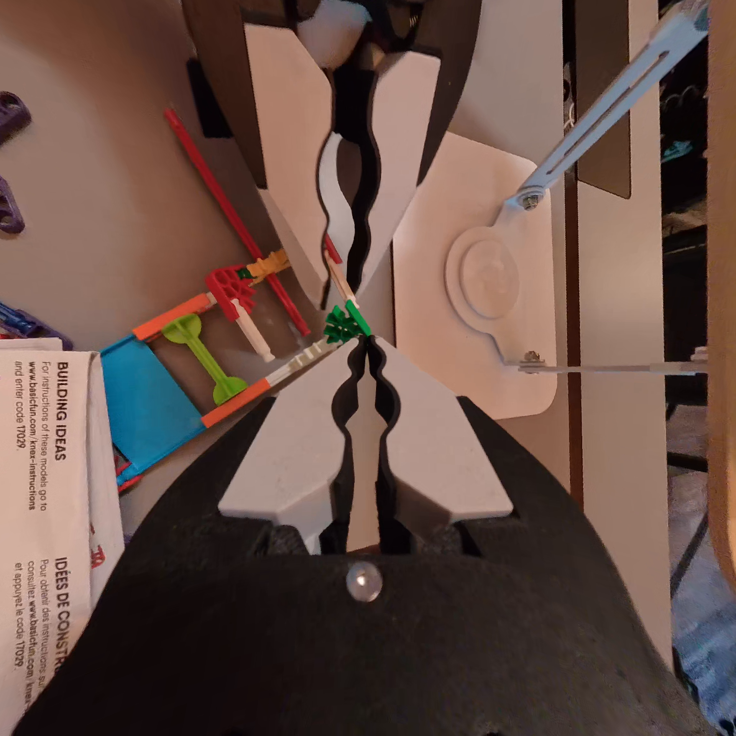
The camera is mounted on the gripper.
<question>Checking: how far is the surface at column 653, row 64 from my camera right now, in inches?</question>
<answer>5.9 in</answer>
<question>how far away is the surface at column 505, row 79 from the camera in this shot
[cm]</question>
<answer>27.1 cm</answer>
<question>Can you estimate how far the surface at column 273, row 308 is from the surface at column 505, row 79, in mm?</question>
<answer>293 mm</answer>
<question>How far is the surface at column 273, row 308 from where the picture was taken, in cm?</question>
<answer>18.9 cm</answer>
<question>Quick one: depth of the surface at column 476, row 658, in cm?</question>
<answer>4.2 cm</answer>
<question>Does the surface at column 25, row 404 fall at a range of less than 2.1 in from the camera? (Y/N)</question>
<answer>N</answer>
